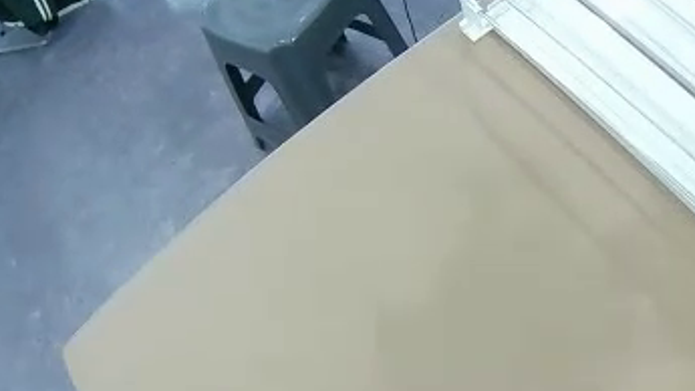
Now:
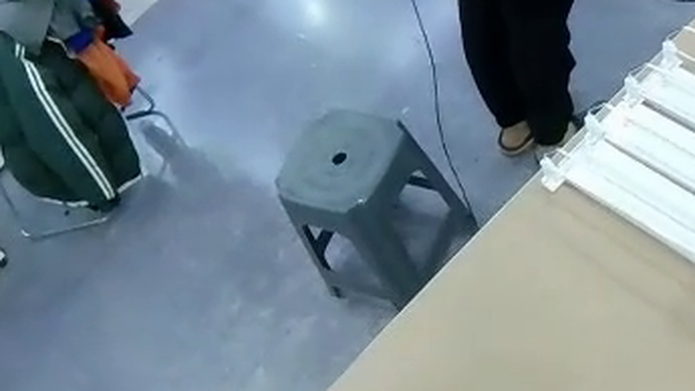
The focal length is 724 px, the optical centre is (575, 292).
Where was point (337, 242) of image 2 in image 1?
[268, 89]
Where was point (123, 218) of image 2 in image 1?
[62, 43]
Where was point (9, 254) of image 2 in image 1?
out of view
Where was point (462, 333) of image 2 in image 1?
[311, 222]
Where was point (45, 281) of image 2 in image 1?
out of view
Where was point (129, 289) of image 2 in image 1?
[55, 119]
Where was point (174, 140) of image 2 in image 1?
out of view
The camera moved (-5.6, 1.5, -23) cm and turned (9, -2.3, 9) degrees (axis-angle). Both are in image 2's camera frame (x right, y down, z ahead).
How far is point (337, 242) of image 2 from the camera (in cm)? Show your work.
Match in image 1: (268, 89)
Lens distortion: too large to triangulate
Estimated depth ≈ 189.6 cm
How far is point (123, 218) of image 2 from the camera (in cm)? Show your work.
Match in image 1: (62, 43)
Lens distortion: too large to triangulate
Estimated depth ≈ 209.2 cm
